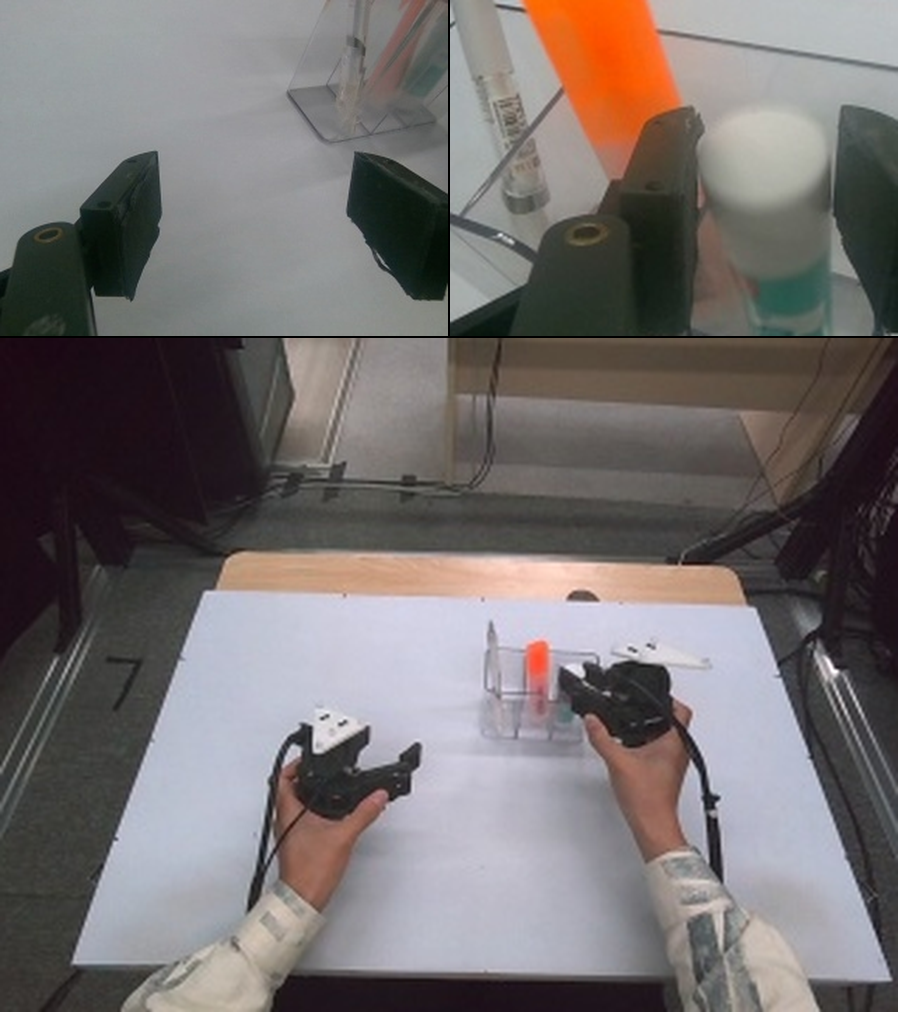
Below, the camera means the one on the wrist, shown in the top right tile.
The distance from the camera to the frosted pen located at [482, 48] is 5.7 in.
In camera coordinates, the orange marker located at [598, 48] has a depth of 4.5 in.
In this image, the depth of point [737, 256] is roughly 4.0 in.
The nearer to the camera, of point [629, 120] and point [858, 172], is point [858, 172].
